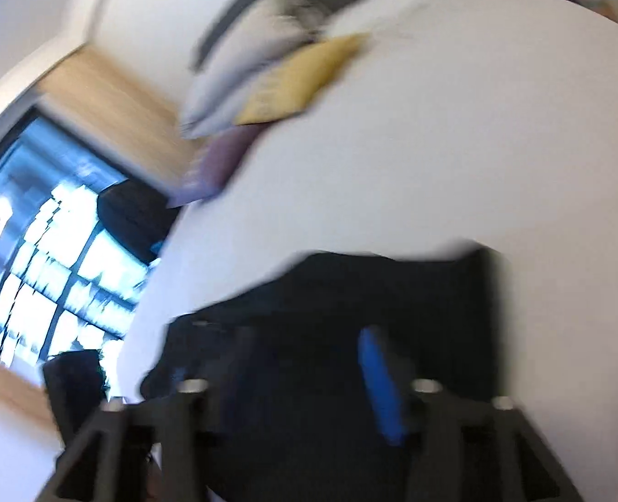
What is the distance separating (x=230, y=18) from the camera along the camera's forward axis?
129.5 cm

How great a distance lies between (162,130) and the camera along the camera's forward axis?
2116mm

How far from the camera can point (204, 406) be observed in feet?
0.23

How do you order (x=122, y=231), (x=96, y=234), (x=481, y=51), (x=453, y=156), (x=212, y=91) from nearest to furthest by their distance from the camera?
1. (x=453, y=156)
2. (x=481, y=51)
3. (x=212, y=91)
4. (x=122, y=231)
5. (x=96, y=234)

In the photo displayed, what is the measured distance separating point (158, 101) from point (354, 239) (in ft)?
8.73

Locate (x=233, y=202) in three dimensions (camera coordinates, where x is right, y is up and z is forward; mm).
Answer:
(-188, 122, 686)

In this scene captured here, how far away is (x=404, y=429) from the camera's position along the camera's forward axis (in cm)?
6.4

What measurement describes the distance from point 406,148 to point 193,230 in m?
0.75

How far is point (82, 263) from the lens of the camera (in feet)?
7.51

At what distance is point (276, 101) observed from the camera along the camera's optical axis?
2.463 ft

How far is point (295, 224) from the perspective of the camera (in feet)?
1.30

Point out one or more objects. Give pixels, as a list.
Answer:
- black pants [377, 299]
- window [47, 243]

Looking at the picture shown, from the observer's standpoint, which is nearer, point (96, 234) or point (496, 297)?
point (496, 297)

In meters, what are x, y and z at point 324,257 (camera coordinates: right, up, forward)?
(0.016, -0.006, 0.288)

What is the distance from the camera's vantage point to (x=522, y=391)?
0.11m

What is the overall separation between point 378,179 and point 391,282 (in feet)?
0.47

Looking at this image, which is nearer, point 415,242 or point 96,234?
point 415,242

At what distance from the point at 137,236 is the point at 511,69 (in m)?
2.24
